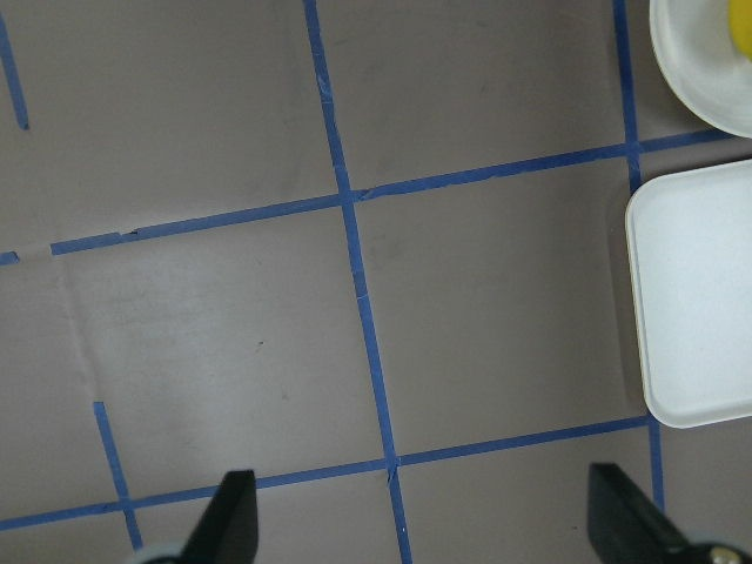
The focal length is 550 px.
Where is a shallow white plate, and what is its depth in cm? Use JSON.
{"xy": [687, 217], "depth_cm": 45.3}
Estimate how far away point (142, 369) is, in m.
0.475
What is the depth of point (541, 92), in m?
0.435
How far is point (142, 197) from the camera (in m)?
0.448
